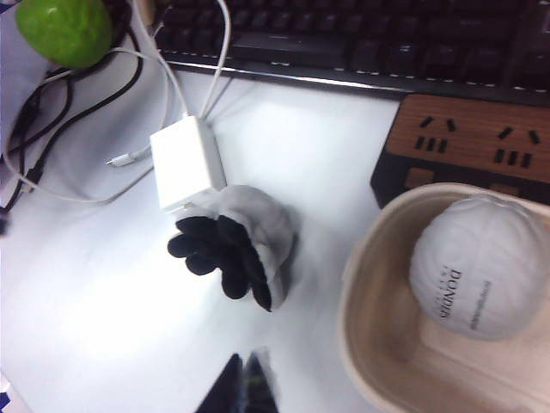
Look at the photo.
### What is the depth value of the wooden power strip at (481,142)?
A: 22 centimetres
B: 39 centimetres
A

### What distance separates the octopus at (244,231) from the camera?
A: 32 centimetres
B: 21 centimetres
B

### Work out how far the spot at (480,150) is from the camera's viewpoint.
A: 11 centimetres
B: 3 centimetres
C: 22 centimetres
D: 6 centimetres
C

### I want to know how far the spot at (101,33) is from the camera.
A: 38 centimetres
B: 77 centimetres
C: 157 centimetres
A

